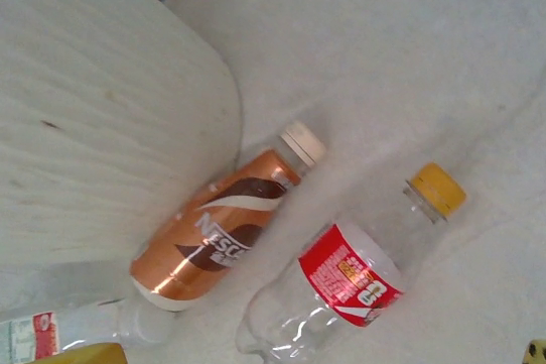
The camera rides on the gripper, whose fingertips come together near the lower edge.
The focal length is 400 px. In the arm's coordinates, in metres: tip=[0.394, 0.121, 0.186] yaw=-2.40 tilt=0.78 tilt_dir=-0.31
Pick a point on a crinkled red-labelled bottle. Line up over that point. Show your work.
Crinkled red-labelled bottle: pixel (338, 284)
Going straight down, the gripper lands at: (446, 319)
Error right in the picture ≈ -0.045 m
Error up in the picture ≈ 0.021 m
Picture right, in the arm's axes = (cos(yaw), sin(yaw)) = (cos(-2.40), sin(-2.40)) = (-0.737, -0.675)
Picture up, in the arm's axes = (-sin(yaw), cos(yaw)) = (0.675, -0.737)
Move = error right · picture right + error up · picture up = -0.045 · (-0.737, -0.675) + 0.021 · (0.675, -0.737) = (0.047, 0.015) m
Target = tip + move = (0.394, 0.121) + (0.047, 0.015) = (0.441, 0.136) m
Distance to move = √(0.047² + 0.015²) = 0.049 m
Lined up before the move (within 0.02 m)? 0.049 ≥ 0.02, so no
